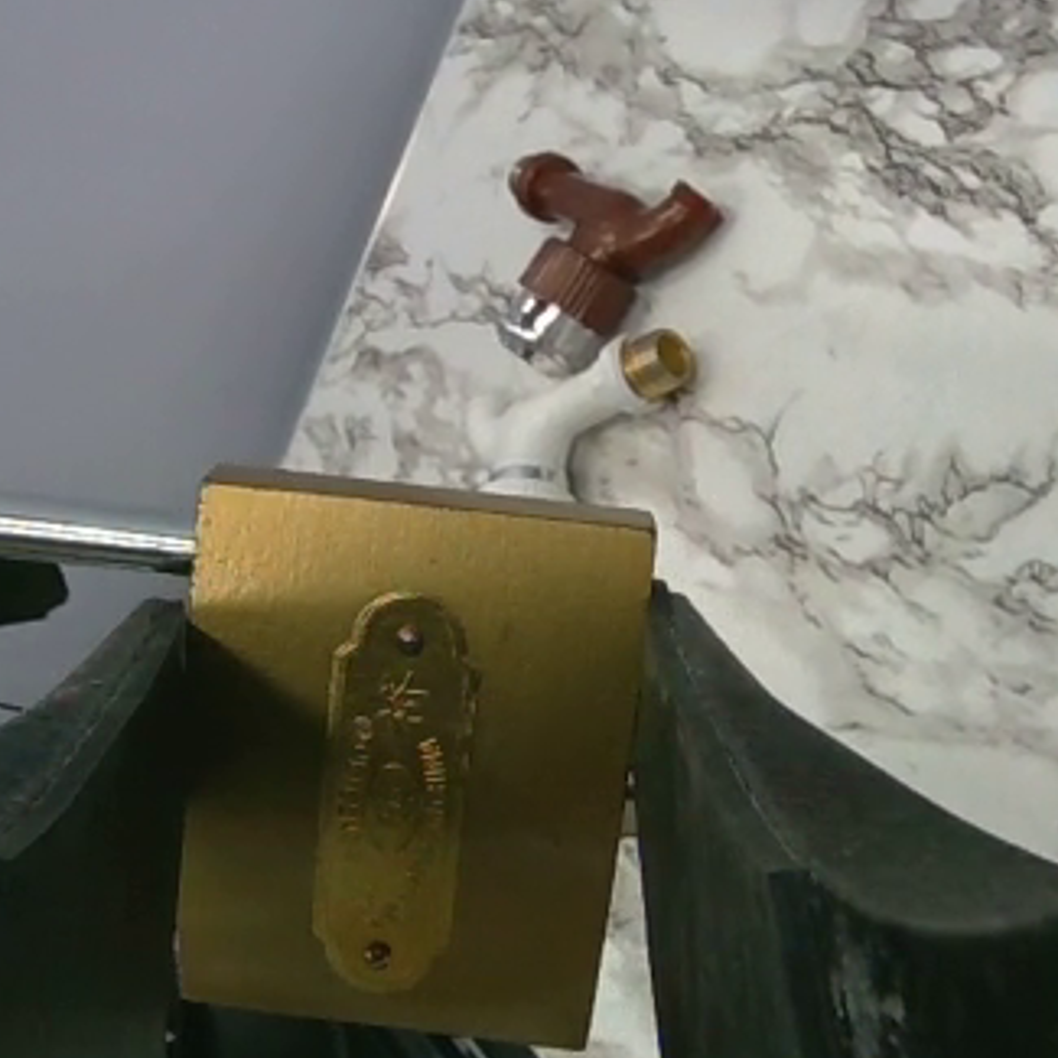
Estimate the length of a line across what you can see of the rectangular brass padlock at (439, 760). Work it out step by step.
Actual size ~ 4.5 cm
Endpoints: (213, 735), (623, 782)
Size in pixels = sqrt((623 - 213)**2 + (782 - 735)**2) = 413 px
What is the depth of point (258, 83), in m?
0.656
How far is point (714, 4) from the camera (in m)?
0.480
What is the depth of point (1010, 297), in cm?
34.6
